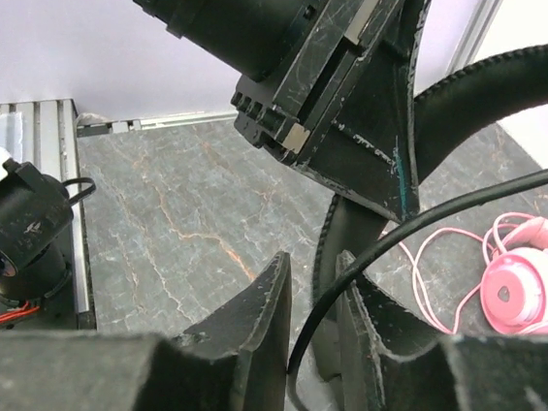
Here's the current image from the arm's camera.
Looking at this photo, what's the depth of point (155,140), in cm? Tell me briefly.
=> In this image, the depth of point (155,140) is roughly 62.4 cm.
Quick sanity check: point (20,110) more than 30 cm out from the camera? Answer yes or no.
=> Yes.
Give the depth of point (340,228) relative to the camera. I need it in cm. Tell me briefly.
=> Point (340,228) is at a depth of 18.6 cm.
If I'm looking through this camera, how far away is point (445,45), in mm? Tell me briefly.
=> Point (445,45) is at a depth of 796 mm.
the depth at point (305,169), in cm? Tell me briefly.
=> In camera coordinates, point (305,169) has a depth of 16.5 cm.
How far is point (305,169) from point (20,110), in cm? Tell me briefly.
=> The distance separating point (305,169) and point (20,110) is roughly 61.0 cm.
